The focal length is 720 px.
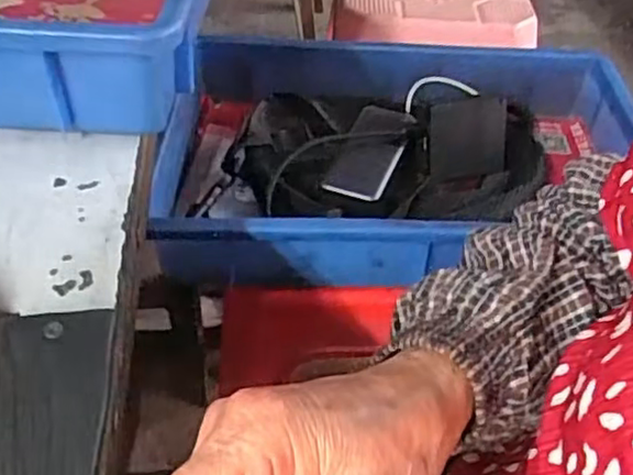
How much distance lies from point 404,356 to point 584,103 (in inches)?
22.31

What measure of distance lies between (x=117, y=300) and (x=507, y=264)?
0.190 meters

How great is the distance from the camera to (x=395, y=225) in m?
0.524

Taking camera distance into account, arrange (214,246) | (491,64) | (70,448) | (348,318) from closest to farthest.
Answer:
(70,448) → (214,246) → (348,318) → (491,64)

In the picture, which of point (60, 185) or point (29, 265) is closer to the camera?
point (29, 265)

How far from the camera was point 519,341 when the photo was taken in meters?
0.292

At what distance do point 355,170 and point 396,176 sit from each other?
3.6 cm

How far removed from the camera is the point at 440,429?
242 mm

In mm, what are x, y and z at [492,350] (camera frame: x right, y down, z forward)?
(70, 45, 282)

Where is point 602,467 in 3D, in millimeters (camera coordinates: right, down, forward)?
(100, 81, 249)

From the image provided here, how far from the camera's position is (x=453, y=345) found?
0.273 m

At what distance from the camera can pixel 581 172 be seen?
38.3 centimetres

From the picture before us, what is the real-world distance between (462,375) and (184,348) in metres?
0.846

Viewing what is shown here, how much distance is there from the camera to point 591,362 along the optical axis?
28.7 centimetres

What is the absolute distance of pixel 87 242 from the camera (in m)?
0.376

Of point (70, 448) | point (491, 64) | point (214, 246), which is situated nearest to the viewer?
point (70, 448)

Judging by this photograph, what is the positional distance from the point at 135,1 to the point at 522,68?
396mm

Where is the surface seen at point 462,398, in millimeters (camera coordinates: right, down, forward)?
(53, 58, 258)

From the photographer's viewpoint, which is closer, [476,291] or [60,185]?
[476,291]

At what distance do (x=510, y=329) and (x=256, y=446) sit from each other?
5.01 inches

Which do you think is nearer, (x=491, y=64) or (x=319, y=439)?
(x=319, y=439)

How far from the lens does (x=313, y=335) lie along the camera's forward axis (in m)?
0.604

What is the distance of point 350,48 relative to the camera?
726mm
